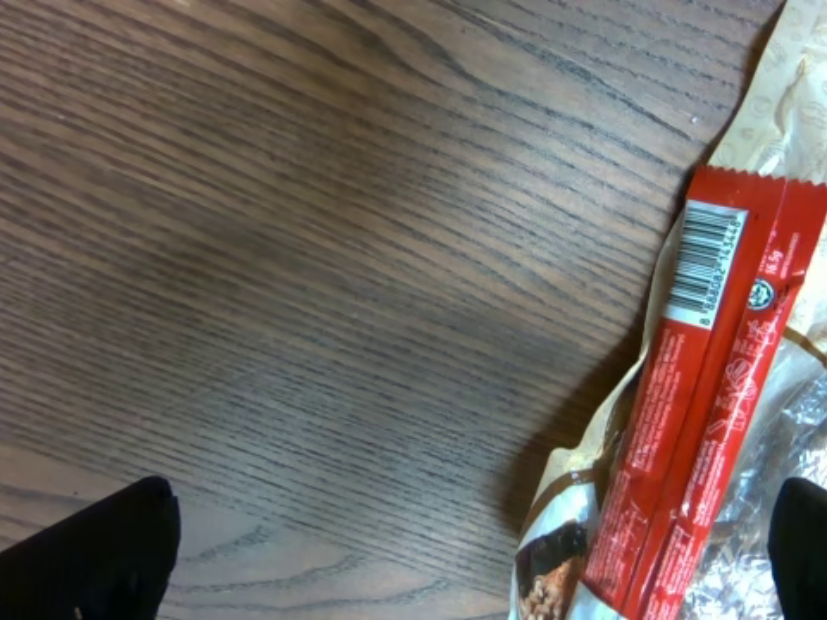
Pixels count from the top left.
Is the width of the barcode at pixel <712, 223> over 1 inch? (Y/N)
N
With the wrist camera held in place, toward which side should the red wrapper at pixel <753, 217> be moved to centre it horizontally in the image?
Left
